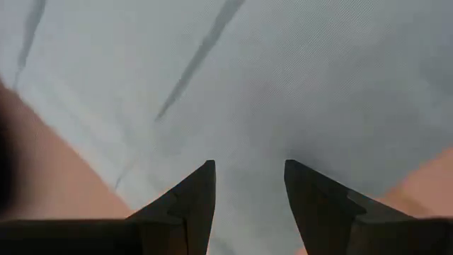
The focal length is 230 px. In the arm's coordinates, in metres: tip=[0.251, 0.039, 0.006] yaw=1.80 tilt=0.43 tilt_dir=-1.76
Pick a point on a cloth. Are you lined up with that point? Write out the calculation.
Cloth: pixel (172, 83)
Spot straight below the gripper: (260, 158)
Offset right in the picture ≈ -0.054 m
Offset up in the picture ≈ 0.039 m
Picture right, in the arm's axes = (cos(yaw), sin(yaw)) = (cos(1.80), sin(1.80)) = (-0.227, 0.974)
Picture up, in the arm's axes = (-sin(yaw), cos(yaw)) = (-0.974, -0.227)
Move = offset right * picture right + offset up * picture up = -0.054 * (-0.227, 0.974) + 0.039 * (-0.974, -0.227) = (-0.026, -0.061) m
Target = tip + move = (0.251, 0.039) + (-0.026, -0.061) = (0.225, -0.022) m
Distance to move = sqrt((-0.026)^2 + (-0.061)^2) = 0.066 m
Lined up (within 0.02 m)? 0.066 >= 0.02, so no
